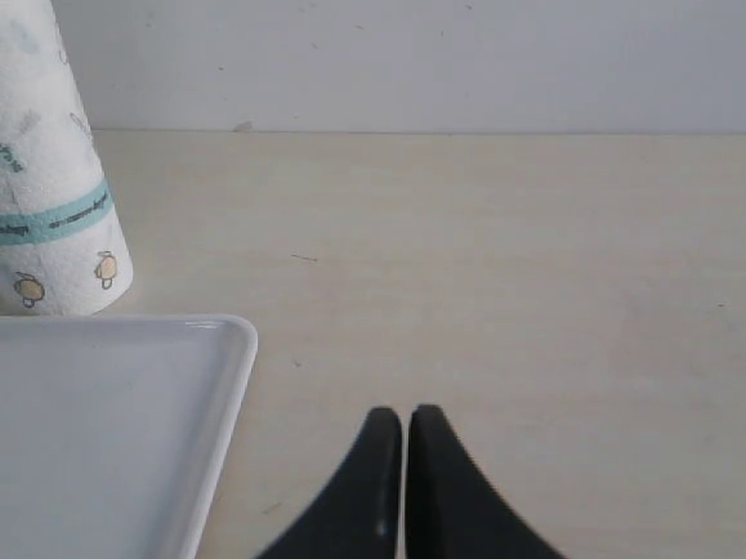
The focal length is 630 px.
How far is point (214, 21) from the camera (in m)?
0.60
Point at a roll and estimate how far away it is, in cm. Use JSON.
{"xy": [65, 254], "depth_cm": 39.7}
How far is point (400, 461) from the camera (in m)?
0.10
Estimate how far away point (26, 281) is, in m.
0.40
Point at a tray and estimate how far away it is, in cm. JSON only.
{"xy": [119, 406], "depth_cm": 35.7}
